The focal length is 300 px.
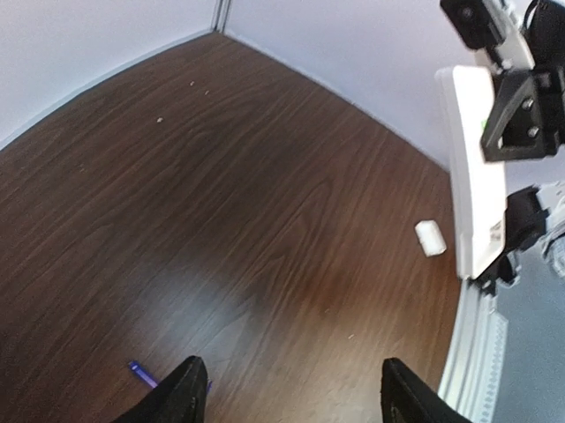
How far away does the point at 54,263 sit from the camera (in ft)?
0.834

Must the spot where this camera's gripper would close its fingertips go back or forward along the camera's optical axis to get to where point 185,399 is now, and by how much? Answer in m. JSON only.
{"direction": "back", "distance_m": 0.019}

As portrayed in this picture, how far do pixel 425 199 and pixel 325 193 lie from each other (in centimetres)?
20.7

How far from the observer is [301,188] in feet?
1.365

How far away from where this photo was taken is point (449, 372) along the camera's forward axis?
1.095ft

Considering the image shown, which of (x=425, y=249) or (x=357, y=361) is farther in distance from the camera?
(x=425, y=249)

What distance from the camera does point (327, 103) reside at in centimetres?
55.3

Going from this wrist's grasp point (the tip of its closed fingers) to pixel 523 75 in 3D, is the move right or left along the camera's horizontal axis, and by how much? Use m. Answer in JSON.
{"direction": "right", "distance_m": 0.161}

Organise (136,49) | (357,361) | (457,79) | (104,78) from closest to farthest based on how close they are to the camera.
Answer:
(457,79) < (357,361) < (104,78) < (136,49)

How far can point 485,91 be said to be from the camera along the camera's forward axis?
149 mm

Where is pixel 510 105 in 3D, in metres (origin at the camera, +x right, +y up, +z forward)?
(0.142, 0.074, 0.145)

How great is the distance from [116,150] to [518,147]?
1.448ft

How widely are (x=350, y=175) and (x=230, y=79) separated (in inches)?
11.15

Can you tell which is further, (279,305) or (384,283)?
(384,283)

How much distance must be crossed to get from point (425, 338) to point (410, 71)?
0.502 meters

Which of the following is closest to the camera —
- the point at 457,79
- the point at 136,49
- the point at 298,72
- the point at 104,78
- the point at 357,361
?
the point at 457,79

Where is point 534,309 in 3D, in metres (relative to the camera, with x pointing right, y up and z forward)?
(0.506, -0.186, 0.453)

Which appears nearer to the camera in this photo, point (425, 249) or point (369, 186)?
point (425, 249)

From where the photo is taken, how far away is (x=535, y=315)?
0.446m

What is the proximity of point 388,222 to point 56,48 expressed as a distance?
0.594 meters

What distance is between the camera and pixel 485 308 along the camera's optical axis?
410 mm

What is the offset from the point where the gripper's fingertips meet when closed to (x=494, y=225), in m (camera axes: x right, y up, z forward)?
(0.137, 0.050, 0.075)

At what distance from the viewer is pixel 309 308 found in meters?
0.327

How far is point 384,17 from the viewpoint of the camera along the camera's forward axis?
1.553 ft

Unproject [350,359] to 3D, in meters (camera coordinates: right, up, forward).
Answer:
(0.069, -0.159, 0.308)

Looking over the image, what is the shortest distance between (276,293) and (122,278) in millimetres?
171

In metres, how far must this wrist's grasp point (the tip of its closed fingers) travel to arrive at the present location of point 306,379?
0.223
